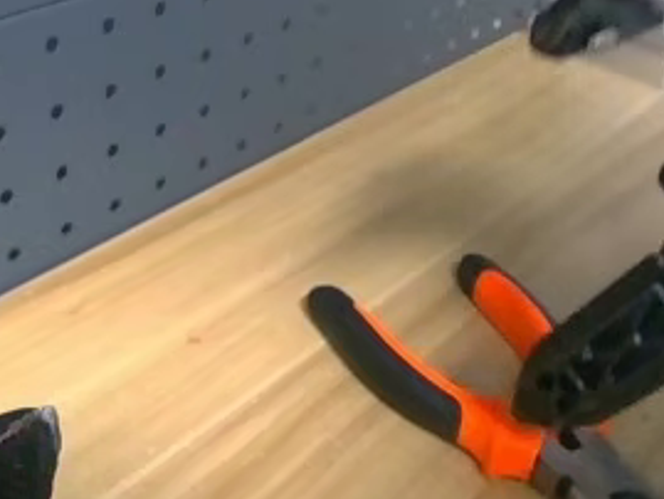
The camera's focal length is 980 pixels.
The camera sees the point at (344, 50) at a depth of 0.483 metres.
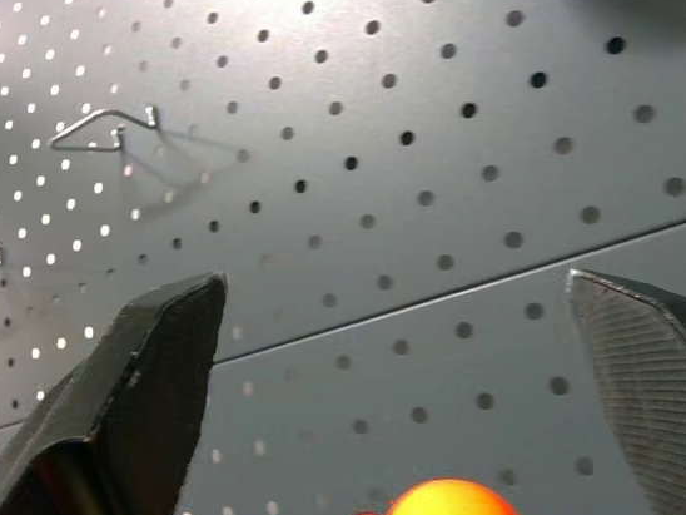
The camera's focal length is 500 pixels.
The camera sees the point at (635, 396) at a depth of 0.081 metres.
